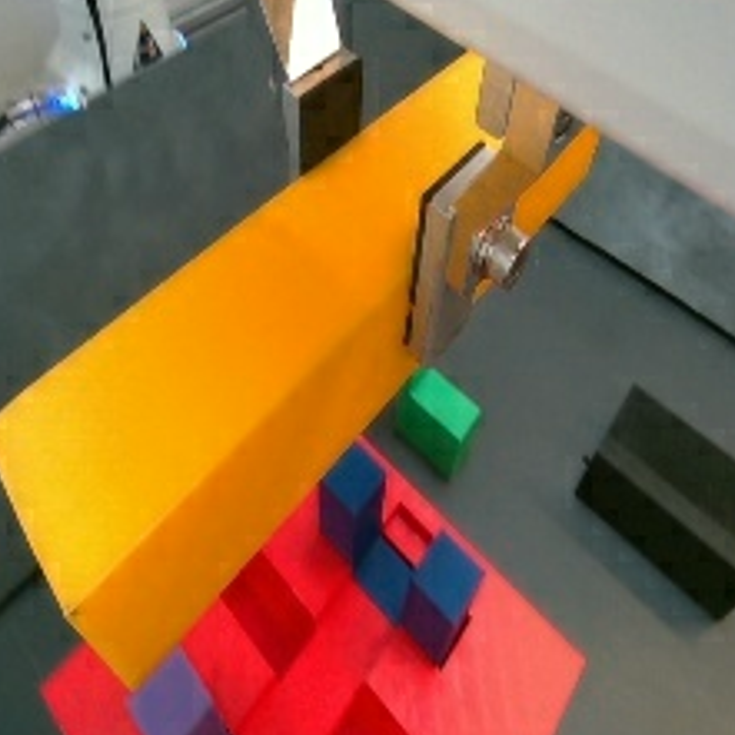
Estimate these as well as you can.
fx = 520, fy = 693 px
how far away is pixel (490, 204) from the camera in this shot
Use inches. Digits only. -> 4.8
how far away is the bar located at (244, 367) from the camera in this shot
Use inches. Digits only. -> 4.7
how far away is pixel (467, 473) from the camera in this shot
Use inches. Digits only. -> 17.5
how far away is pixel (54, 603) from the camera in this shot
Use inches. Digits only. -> 14.4
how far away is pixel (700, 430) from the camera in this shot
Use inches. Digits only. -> 19.0
